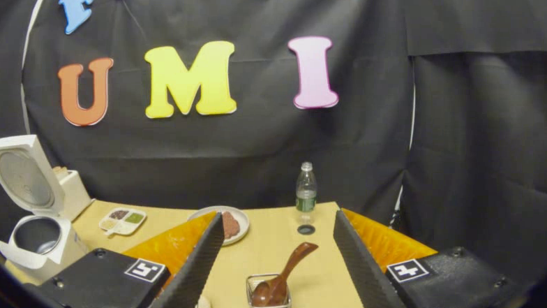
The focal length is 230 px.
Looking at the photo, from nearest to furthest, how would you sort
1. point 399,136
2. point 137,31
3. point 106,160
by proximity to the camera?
1. point 137,31
2. point 106,160
3. point 399,136

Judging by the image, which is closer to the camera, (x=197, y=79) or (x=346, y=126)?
(x=197, y=79)

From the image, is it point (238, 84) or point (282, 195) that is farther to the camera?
point (282, 195)

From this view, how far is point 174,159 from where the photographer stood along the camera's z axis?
2.661 ft

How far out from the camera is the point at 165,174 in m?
0.821

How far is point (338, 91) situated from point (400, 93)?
0.305 m

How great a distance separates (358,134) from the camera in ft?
2.883

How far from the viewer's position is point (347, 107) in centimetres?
84.6

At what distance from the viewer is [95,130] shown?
703 millimetres

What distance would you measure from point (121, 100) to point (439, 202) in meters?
1.369

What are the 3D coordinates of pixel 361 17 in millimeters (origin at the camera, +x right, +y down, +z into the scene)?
(381, -651, 744)

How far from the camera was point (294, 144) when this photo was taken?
85.8 cm

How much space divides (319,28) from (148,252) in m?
0.949

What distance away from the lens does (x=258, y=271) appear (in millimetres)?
490

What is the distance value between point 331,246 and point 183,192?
0.602 m

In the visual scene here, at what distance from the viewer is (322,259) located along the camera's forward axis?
0.516 metres

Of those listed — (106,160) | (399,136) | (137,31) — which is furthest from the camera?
(399,136)

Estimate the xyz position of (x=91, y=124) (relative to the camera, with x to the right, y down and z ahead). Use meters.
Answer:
(-0.748, -0.105, 0.690)

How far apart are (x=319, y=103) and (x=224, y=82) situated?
1.228ft

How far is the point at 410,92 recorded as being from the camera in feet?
2.775

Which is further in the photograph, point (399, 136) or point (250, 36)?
point (399, 136)

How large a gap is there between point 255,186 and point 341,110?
1.582ft

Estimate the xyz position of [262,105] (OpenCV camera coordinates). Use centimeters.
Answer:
(-4.0, -20.3, 81.2)
